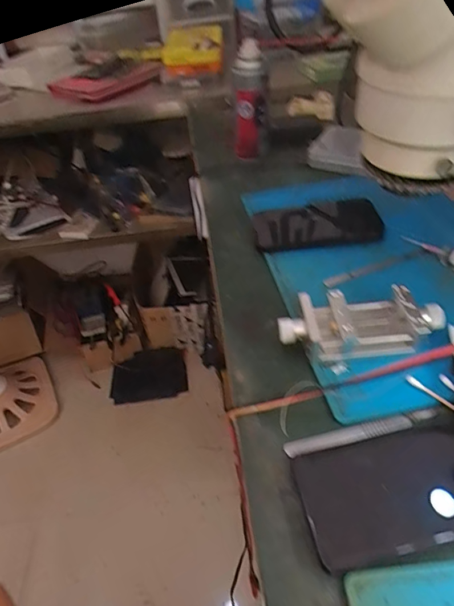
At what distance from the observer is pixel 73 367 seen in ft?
4.237

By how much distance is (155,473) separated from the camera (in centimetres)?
110.3

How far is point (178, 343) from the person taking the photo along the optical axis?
1.322 metres

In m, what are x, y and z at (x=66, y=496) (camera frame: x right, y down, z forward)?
(-0.400, 0.481, 1.069)

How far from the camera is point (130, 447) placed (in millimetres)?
1151

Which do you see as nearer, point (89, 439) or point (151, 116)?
point (151, 116)

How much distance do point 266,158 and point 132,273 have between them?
38.06 inches

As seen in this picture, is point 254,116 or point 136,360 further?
point 136,360

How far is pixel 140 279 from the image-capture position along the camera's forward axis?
4.884 ft

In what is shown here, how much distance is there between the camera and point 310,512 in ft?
0.925

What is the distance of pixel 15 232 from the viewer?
3.130 ft

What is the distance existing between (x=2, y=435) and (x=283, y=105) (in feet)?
3.584

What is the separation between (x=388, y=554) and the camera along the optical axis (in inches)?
10.23

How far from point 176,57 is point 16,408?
0.983 m

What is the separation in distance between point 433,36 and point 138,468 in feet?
3.621

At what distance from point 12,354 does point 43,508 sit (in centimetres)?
48.6

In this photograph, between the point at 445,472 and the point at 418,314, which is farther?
the point at 418,314

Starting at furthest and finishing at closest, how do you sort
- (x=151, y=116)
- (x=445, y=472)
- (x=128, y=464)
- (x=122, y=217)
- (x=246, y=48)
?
(x=128, y=464)
(x=122, y=217)
(x=151, y=116)
(x=246, y=48)
(x=445, y=472)

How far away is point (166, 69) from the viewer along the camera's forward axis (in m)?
0.773

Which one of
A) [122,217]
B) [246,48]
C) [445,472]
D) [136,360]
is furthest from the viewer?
[136,360]

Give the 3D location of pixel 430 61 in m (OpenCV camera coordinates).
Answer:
(0.124, -0.147, 0.261)

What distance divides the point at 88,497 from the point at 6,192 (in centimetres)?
78.4

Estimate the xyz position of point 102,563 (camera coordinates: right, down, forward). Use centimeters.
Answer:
(-28.2, 58.8, 96.9)
